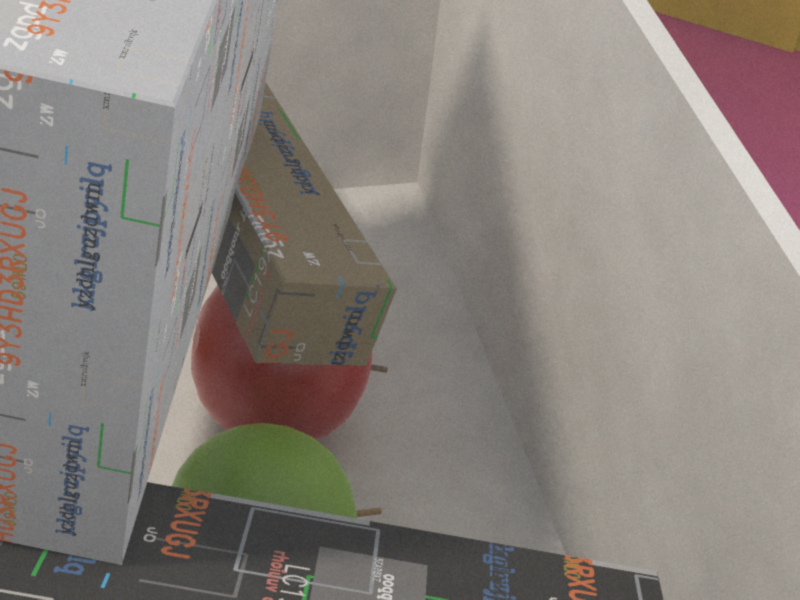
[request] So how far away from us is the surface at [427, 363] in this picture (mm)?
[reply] 666
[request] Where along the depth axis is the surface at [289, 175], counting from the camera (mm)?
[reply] 574
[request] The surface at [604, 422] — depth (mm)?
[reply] 540
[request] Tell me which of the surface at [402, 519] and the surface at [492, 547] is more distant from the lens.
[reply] surface at [402, 519]
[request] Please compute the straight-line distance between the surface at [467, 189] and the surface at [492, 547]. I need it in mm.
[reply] 243
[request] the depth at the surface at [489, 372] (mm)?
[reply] 666
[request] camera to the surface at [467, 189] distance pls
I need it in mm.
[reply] 677
